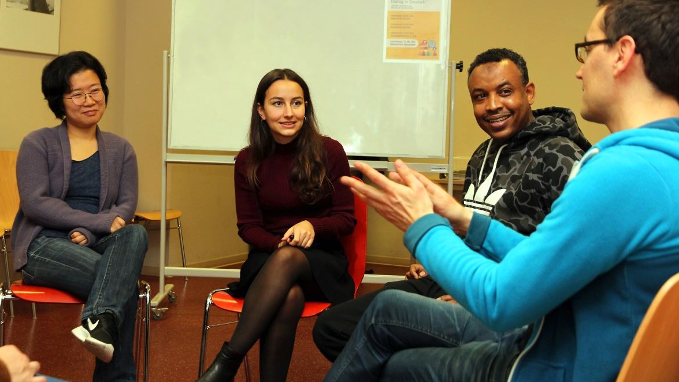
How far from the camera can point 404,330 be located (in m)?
1.31

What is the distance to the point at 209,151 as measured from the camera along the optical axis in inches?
142

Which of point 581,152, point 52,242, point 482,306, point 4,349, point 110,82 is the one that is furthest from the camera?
point 110,82

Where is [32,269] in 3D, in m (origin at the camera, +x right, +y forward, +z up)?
(-1.02, 2.06, -0.26)

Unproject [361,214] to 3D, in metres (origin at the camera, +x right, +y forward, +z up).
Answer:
(0.08, 2.29, -0.09)

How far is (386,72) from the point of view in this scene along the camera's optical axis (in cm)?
343

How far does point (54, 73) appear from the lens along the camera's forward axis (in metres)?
2.33

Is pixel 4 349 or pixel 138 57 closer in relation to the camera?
pixel 4 349

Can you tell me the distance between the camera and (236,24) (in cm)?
346

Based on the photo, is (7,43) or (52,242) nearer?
(52,242)

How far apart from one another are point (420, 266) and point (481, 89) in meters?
0.61

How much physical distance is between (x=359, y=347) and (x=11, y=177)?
9.59 feet

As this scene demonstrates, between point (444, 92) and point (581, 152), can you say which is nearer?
point (581, 152)

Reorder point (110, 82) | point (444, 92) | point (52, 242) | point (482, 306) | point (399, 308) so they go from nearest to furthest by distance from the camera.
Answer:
1. point (482, 306)
2. point (399, 308)
3. point (52, 242)
4. point (444, 92)
5. point (110, 82)

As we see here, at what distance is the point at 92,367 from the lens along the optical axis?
8.58 feet

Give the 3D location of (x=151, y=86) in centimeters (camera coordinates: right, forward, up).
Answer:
(-140, 465, 78)

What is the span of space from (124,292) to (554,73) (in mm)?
4079

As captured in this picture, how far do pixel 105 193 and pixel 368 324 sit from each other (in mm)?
1375

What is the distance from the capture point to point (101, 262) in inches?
78.4

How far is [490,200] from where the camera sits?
1854 millimetres

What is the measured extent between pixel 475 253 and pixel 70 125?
1898 mm

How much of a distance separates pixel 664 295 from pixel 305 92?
1.83 m

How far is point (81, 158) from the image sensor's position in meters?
2.34
